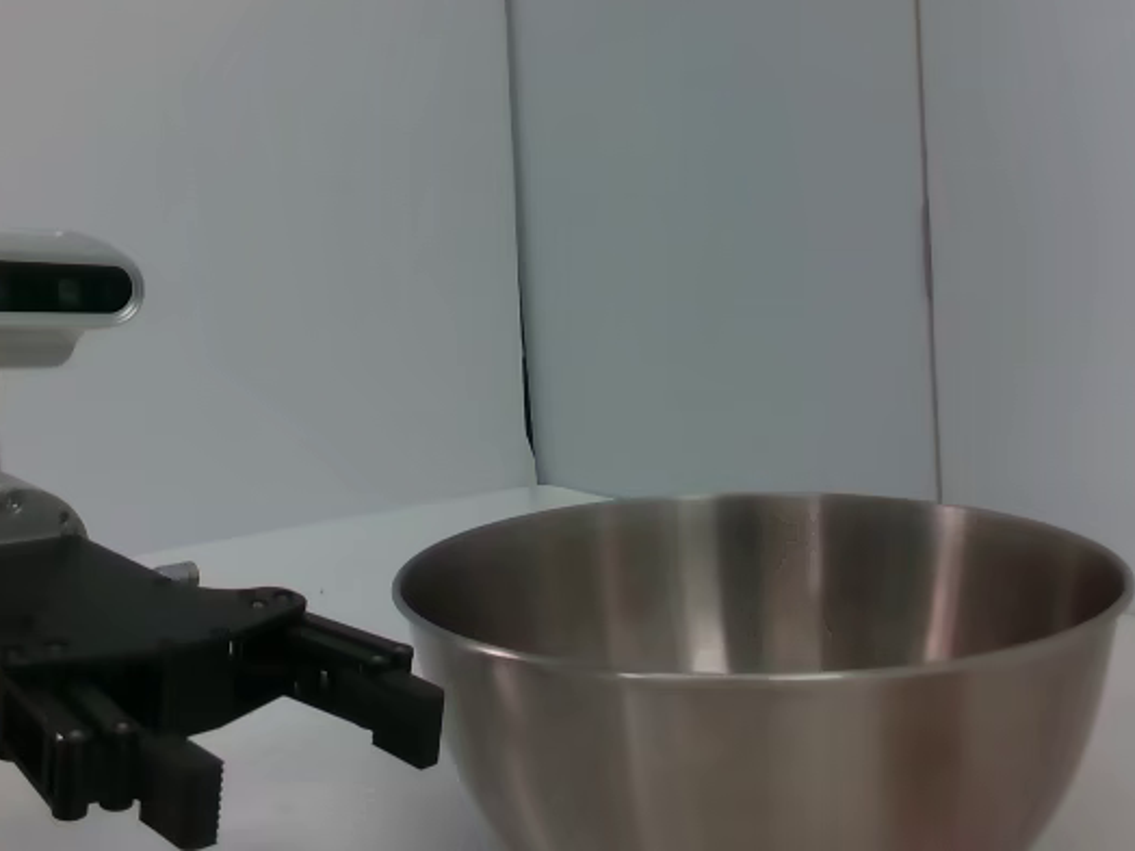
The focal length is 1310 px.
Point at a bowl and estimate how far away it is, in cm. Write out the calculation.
Position in the image: (774, 698)
Edges: (427, 672), (1105, 672)
Apparent span = 1105 − 427 = 678 px
Real span ≈ 18.3 cm
Distance from the camera = focal length × real span / apparent span = 1310 × 18.3 / 678 = 35.4 cm
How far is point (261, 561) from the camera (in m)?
0.89
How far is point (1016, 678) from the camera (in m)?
0.33
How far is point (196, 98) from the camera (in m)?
0.92
